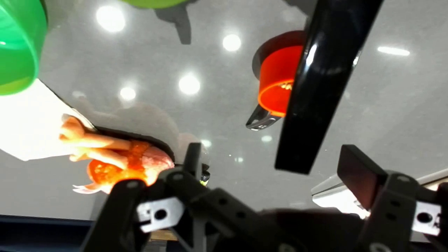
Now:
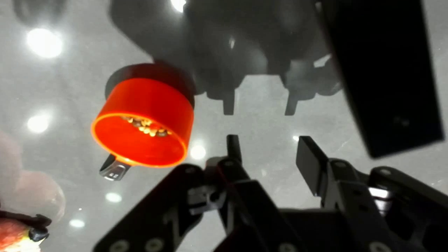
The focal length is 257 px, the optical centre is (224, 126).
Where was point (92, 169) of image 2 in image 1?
[240, 124]
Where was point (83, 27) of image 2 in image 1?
[237, 18]
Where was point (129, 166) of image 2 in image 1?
[279, 118]
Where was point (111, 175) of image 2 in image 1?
[260, 126]
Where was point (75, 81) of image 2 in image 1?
[229, 61]
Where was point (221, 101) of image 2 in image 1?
hidden
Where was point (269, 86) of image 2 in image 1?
[406, 21]
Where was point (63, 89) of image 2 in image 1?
[220, 69]
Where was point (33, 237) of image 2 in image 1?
[202, 179]
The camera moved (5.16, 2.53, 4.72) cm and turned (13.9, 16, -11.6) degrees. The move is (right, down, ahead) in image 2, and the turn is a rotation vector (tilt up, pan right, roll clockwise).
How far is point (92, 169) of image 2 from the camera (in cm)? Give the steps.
In image 1: (240, 124)
Lens distortion: small
Corrected for the turn = (240, 124) rotated by (-13.9, -16, 11.6) degrees = (160, 184)
Disparity in x = 160 - 92 = 68 px
Pixels from centre = 160 - 224 = -64 px
Depth = (focal length * move right - pixels from centre * move ahead) / disparity = (257 * 5.16 - (-64) * 4.72) / 68 = (1326.12 - (-302.08)) / 68 = 1628.2 / 68 = 23.9 cm
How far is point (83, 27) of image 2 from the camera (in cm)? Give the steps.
In image 1: (237, 18)
Lens distortion: small
Corrected for the turn = (237, 18) rotated by (-13.9, -16, 11.6) degrees = (180, 82)
Disparity in x = 180 - 83 = 97 px
Pixels from centre = 180 - 224 = -44 px
Depth = (focal length * move right - pixels from centre * move ahead) / disparity = (257 * 5.16 - (-44) * 4.72) / 97 = (1326.12 - (-207.68)) / 97 = 1533.8 / 97 = 15.8 cm
